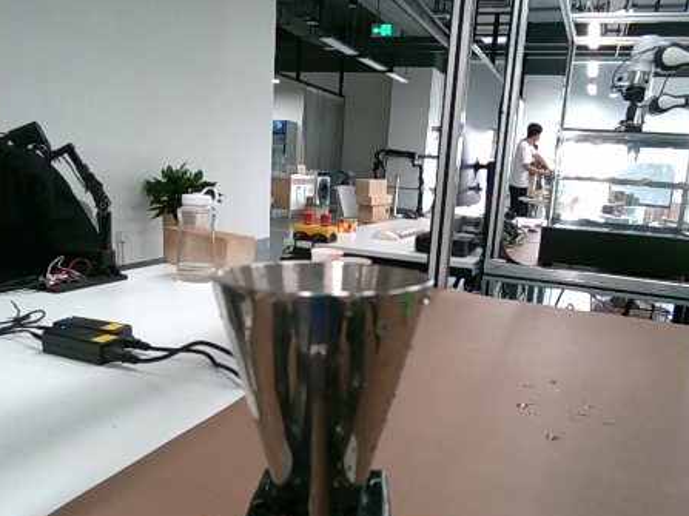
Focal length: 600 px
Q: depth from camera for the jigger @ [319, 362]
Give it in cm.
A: I'd estimate 10.8 cm.
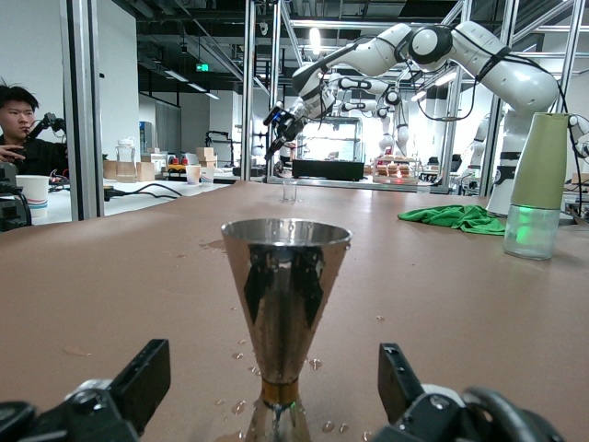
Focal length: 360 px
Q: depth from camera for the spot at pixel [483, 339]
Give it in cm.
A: I'd estimate 30.1 cm.
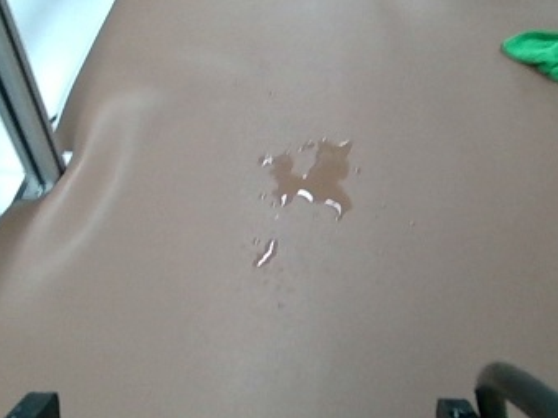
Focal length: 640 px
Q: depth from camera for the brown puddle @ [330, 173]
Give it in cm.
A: I'd estimate 83.2 cm.
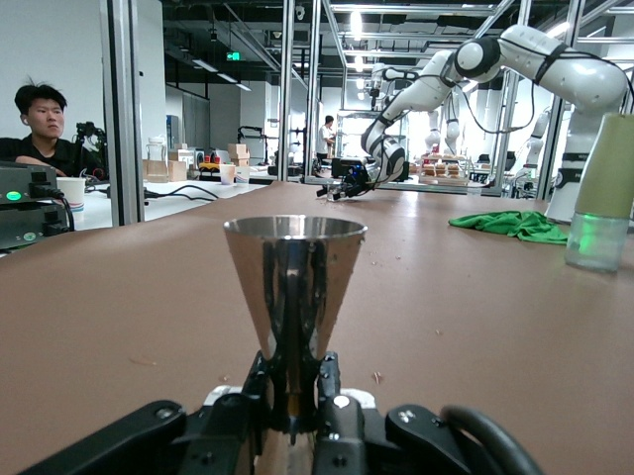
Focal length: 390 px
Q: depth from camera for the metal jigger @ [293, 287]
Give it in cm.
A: I'd estimate 10.9 cm.
